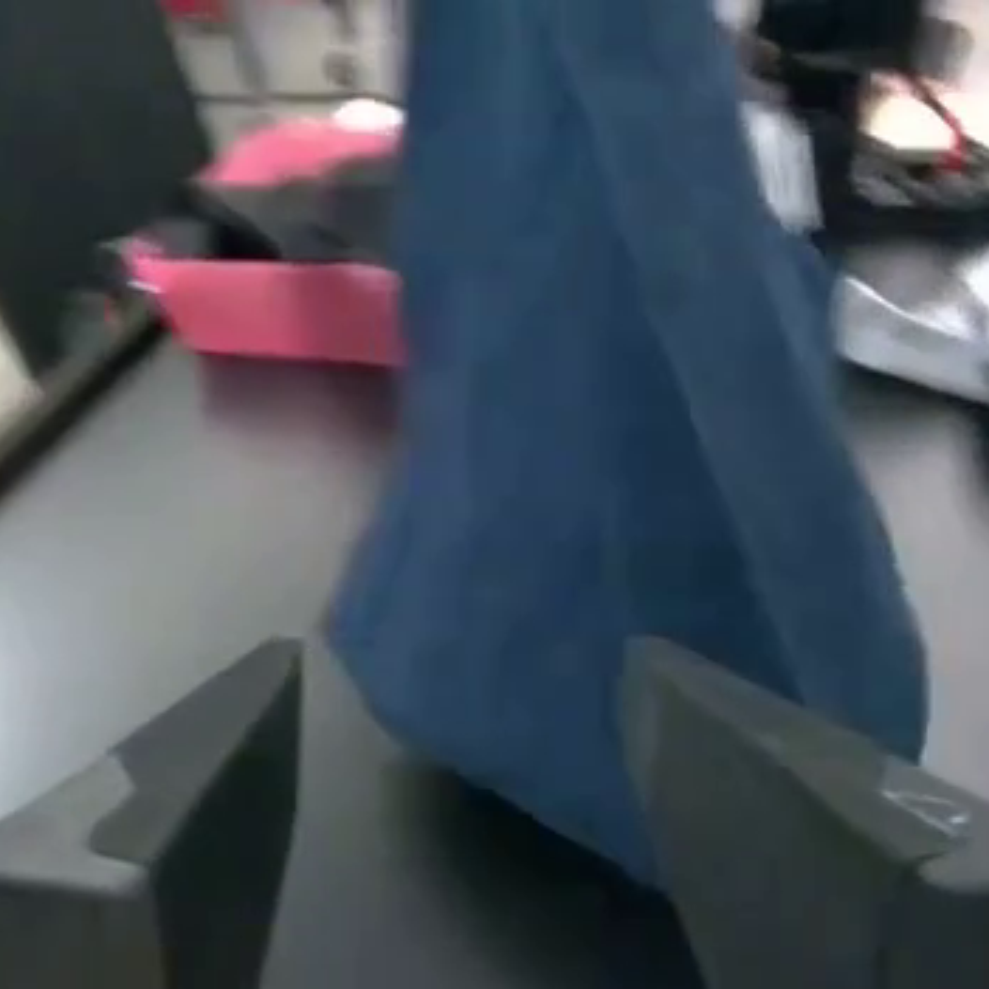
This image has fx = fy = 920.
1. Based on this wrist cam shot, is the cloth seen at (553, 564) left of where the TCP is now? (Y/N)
N.
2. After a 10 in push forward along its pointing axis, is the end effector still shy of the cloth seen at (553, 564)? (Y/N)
N.
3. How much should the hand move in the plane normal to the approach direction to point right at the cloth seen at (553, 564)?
1.2 in right / 1.2 in down.
